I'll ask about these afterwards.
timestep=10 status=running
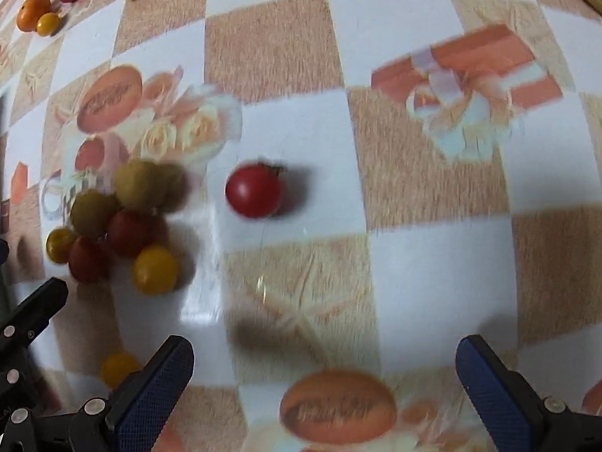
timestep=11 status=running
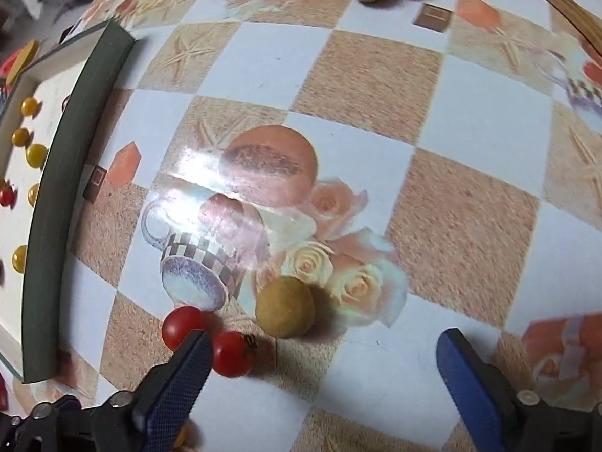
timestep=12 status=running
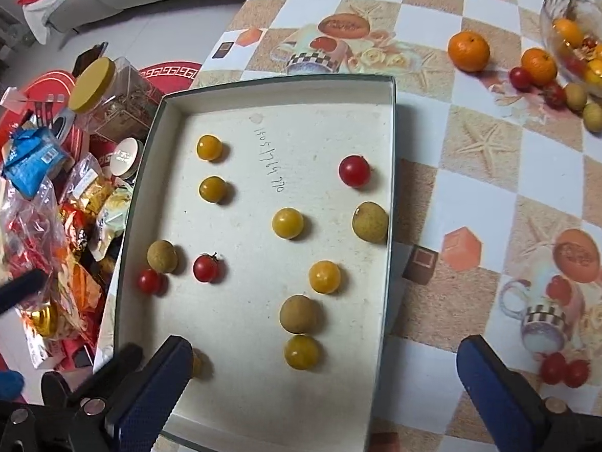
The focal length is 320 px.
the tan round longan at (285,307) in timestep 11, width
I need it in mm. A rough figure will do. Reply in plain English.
In reality, the tan round longan at (285,307) in timestep 11 is 24 mm wide.
